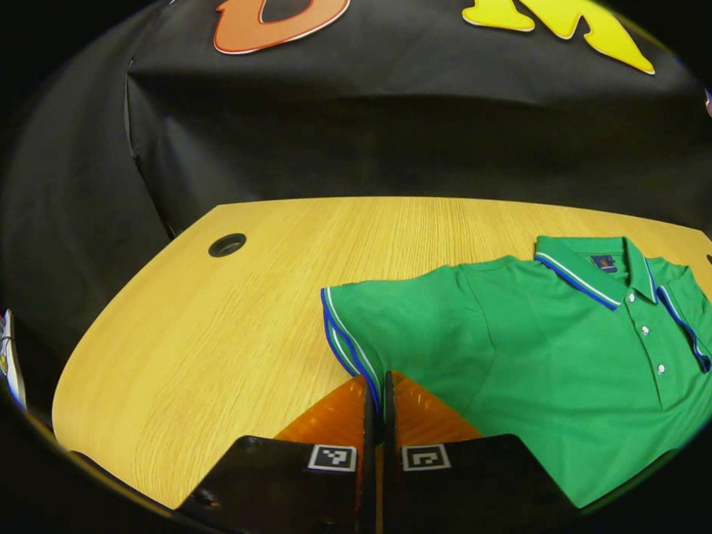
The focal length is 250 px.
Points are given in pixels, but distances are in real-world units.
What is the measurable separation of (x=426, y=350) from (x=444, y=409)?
0.06 meters

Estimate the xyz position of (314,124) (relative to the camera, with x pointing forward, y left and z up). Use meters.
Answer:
(0.303, 0.069, 0.239)

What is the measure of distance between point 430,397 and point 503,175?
0.34 m

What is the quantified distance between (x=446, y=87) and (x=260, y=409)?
415mm

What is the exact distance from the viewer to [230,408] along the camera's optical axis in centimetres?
13.1

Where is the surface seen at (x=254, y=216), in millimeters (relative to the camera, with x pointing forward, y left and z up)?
(364, 165, 91)

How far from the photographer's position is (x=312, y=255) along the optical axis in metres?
0.25

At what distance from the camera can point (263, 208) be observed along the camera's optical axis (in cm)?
38.3

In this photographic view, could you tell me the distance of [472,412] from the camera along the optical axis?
106 millimetres

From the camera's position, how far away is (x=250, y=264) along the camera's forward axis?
0.26 m

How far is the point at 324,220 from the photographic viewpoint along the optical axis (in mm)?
314

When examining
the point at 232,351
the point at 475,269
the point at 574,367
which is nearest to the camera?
the point at 574,367

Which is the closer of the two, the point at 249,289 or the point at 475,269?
the point at 475,269

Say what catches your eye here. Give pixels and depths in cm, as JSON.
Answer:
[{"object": "wooden table", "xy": [219, 334], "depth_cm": 18.7}, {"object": "green polo shirt", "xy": [555, 349], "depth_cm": 11.8}]

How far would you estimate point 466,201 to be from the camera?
1.019ft

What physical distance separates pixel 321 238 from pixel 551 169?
348 mm

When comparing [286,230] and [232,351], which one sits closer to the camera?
[232,351]

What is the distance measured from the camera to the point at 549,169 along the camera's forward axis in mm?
249
